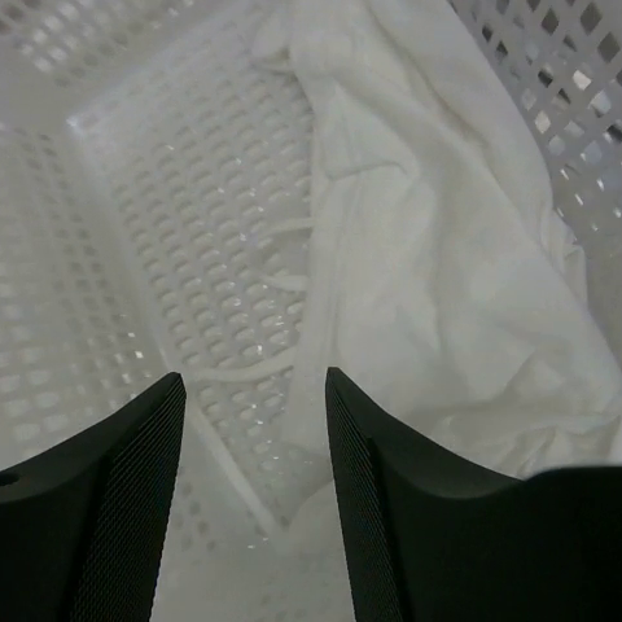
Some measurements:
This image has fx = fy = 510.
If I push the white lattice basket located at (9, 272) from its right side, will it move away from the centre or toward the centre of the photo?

away from the centre

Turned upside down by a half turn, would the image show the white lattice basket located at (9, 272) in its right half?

yes

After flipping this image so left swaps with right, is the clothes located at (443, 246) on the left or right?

left

